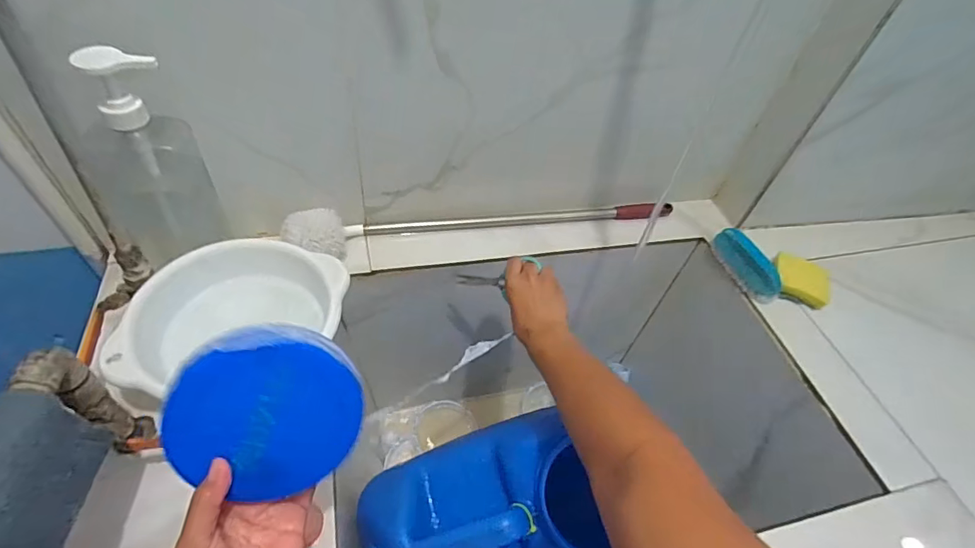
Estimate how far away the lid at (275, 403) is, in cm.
31.6
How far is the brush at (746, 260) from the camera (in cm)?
71.0
